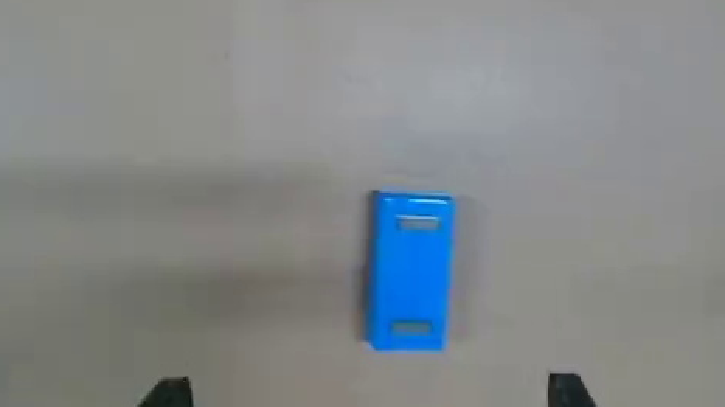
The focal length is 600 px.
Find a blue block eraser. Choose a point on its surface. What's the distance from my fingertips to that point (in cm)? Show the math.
Where the fingertips would meet: at (375, 378), depth ~ 15.6 cm
Blue block eraser: at (412, 222), depth ~ 40.7 cm
Forward = object depth - fingertip depth = 40.7 - 15.6 = 25.1 cm
Right of the fingertips ~ 1.1 cm
Down from the fingertips ~ -1.7 cm
Distance = sqrt(forward**2 + right**2 + down**2) = sqrt(25.1**2 + 1.1**2 + (-1.7)**2) = 25.2 cm
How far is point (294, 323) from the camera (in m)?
0.434
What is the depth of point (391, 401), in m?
0.445
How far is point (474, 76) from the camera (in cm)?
43.8
